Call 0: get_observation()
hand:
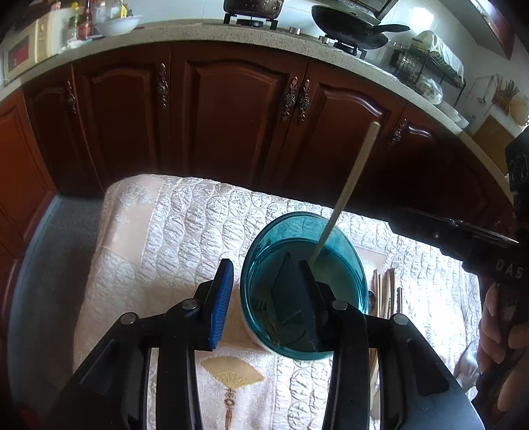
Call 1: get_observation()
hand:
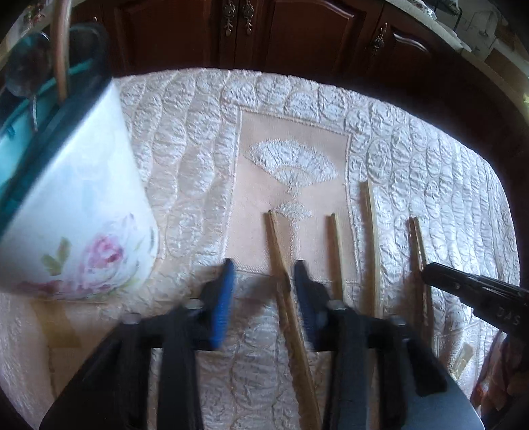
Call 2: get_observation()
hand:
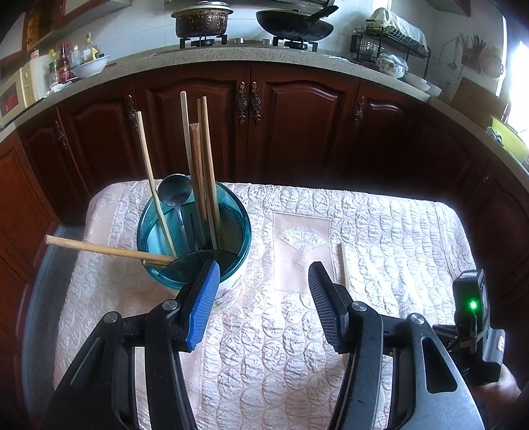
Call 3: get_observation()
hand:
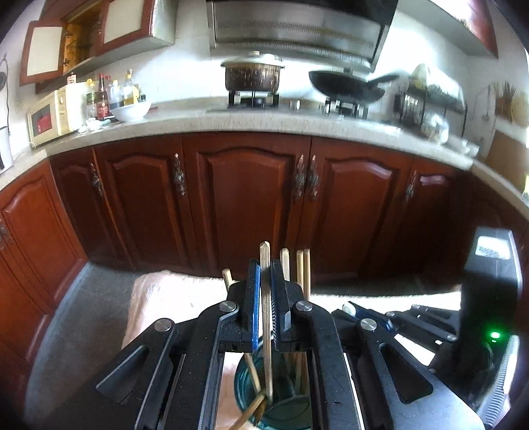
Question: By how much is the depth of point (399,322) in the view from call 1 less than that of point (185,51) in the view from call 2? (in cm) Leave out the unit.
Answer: 39.0

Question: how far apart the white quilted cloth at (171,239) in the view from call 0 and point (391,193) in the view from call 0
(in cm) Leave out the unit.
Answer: 101.9

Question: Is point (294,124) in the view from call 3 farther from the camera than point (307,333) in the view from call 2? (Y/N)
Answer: Y

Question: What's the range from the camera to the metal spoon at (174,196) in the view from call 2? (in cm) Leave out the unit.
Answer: 22.0

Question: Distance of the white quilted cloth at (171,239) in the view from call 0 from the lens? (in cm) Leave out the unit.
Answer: 26.6

